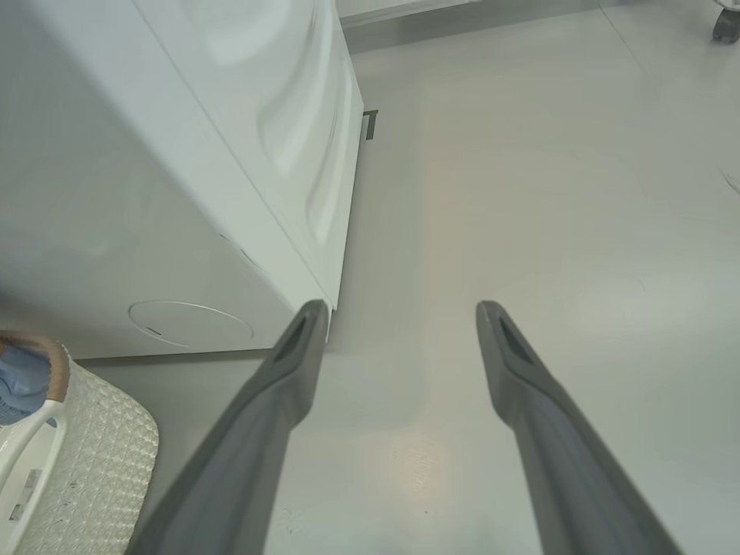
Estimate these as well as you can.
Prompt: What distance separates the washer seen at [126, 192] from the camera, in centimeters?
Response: Approx. 21.5 cm

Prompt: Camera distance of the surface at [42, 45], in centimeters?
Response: Approx. 15.5 cm

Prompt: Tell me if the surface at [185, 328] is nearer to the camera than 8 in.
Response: Nope

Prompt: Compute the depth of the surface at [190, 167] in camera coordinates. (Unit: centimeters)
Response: Approx. 21.3 cm

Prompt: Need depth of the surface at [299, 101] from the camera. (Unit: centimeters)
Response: Approx. 38.5 cm

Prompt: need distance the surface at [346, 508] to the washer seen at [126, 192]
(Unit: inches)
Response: Approx. 10.6 in

